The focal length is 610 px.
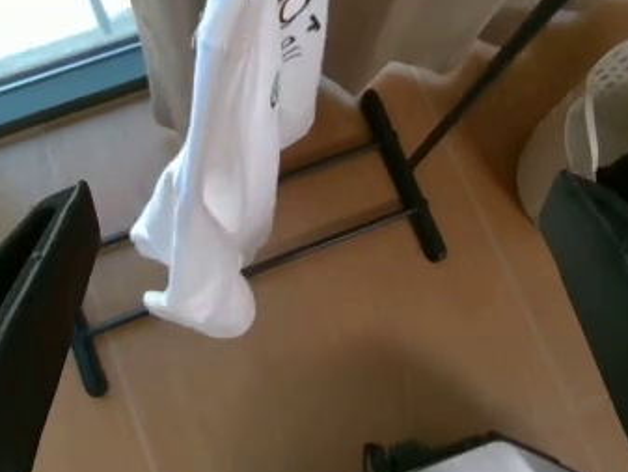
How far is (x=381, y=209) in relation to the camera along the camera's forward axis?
1.290 m

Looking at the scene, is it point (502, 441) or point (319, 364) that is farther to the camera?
point (319, 364)

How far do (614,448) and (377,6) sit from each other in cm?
96.8

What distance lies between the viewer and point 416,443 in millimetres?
1203

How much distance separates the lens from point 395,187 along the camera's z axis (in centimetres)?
130.1

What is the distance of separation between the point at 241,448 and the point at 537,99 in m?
0.976

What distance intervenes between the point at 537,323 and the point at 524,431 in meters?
0.217

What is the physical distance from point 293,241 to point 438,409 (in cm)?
43.9

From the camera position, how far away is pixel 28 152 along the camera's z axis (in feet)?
4.061

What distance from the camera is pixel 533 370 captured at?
1270mm

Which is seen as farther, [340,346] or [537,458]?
[340,346]

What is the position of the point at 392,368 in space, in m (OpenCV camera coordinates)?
(0.150, 0.260, 1.236)

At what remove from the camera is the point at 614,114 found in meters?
1.339

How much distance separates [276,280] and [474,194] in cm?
46.0

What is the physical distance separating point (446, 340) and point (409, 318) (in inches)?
3.42

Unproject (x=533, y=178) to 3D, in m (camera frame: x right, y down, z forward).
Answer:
(0.427, -0.116, 1.230)

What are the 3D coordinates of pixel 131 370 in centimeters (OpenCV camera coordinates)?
(-35.8, 25.9, 117.5)

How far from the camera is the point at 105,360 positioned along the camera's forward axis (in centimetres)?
117.2

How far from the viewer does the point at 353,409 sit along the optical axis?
3.977ft

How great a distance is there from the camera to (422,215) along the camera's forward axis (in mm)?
1269

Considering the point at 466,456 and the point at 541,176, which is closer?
the point at 466,456
